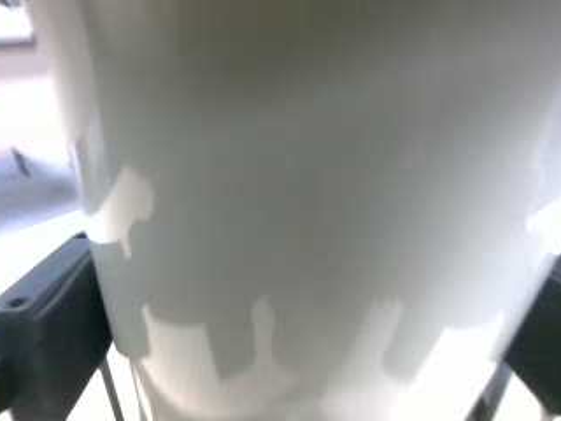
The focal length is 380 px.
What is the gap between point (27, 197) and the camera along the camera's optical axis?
1.67 metres

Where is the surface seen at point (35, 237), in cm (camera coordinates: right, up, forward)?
(-20.7, -2.3, 31.2)

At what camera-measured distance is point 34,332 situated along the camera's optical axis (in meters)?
0.06

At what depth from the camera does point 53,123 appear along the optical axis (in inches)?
51.36

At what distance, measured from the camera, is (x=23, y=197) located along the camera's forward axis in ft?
5.46

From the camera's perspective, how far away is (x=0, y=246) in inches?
11.81

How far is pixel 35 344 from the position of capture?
2.33 inches

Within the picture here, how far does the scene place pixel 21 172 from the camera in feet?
6.13

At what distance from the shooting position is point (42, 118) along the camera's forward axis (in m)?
1.28

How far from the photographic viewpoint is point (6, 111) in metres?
1.21
